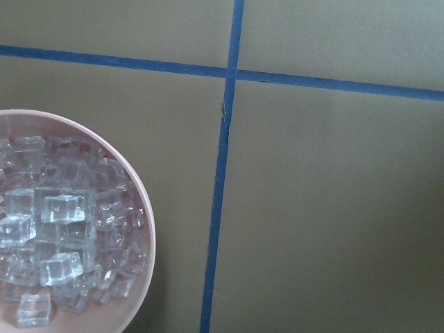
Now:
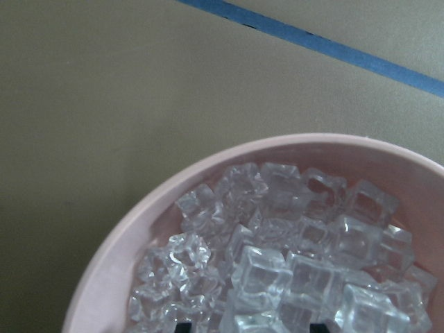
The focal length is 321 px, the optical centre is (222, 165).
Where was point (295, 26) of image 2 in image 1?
[51, 50]
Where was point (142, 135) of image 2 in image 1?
out of view
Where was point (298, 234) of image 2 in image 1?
[42, 175]
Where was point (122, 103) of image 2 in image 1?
out of view
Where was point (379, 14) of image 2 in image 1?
[103, 30]
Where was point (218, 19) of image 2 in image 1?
[2, 58]
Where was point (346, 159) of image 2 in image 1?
[36, 124]
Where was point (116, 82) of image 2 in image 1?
out of view
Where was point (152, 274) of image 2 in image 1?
out of view
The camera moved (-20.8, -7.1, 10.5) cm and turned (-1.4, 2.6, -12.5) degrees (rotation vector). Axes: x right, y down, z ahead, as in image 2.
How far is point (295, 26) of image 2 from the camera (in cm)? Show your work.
Same point in image 1: (51, 50)
Lens distortion: small
With the camera's turn undone = (51, 50) rotated by (1.4, -2.6, 12.5) degrees = (61, 1)
Shift in x = 61 - 295 = -234 px
Pixels from centre = 61 - 222 = -161 px
Depth = (focal length × move right - pixels from centre × move ahead) / shift = (321 × (-20.8) - (-161) × 10.5) / (-234) = (-6676.8 - (-1690.5)) / (-234) = -4986.3 / (-234) = 21.3 cm
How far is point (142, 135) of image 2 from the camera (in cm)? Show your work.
Same point in image 1: out of view, so can't triangulate
Estimated depth ≈ 21.4 cm
